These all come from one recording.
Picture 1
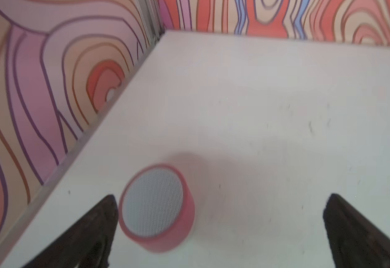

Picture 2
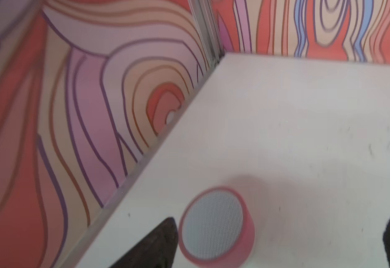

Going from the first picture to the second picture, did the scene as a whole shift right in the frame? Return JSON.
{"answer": "yes"}
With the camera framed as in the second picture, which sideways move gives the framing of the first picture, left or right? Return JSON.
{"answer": "right"}
